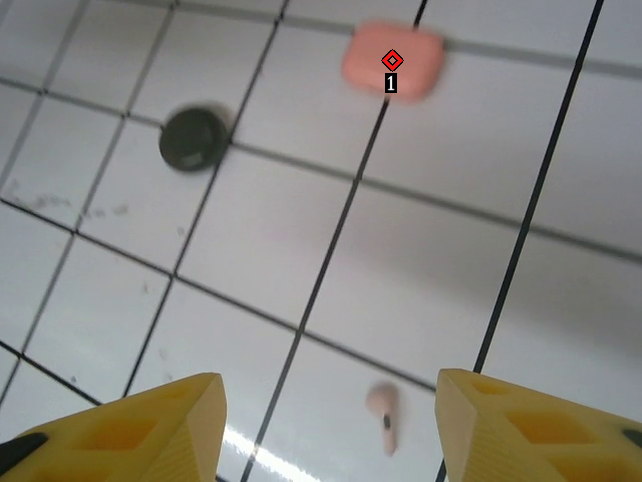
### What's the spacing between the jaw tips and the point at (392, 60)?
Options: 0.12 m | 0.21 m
0.21 m

